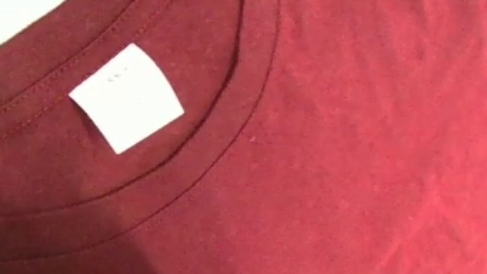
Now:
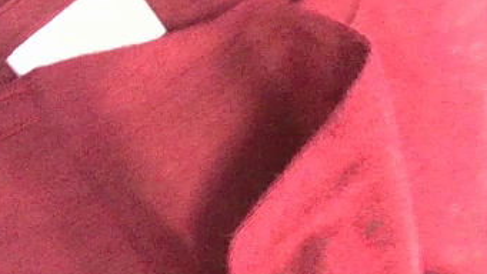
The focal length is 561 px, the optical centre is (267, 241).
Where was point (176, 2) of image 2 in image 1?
[164, 61]
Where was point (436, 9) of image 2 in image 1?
[321, 66]
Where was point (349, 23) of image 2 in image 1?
[267, 75]
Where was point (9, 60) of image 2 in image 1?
[67, 94]
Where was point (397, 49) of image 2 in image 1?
[298, 91]
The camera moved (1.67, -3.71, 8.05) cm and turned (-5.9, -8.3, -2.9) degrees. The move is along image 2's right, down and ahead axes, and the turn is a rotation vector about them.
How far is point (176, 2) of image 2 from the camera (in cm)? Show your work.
In image 1: (164, 61)
Lens distortion: small
With the camera's turn undone = (164, 61) rotated by (5.9, 8.3, 2.9) degrees = (255, -5)
Disparity in x = 255 - 176 = 79 px
Pixels from centre = 255 - 267 = -12 px
Depth = (focal length * move right - pixels from centre * move ahead) / disparity = (561 * 1.67 - (-12) * 8.05) / 79 = (936.87 - (-96.6)) / 79 = 1033.47 / 79 = 13.1 cm
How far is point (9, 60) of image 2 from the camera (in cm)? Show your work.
In image 1: (67, 94)
Lens distortion: small
With the camera's turn undone = (67, 94) rotated by (5.9, 8.3, 2.9) degrees = (159, 29)
Disparity in x = 159 - 9 = 150 px
Pixels from centre = 159 - 267 = -108 px
Depth = (focal length * move right - pixels from centre * move ahead) / disparity = (561 * 1.67 - (-108) * 8.05) / 150 = (936.87 - (-869.4)) / 150 = 1806.27 / 150 = 12.0 cm
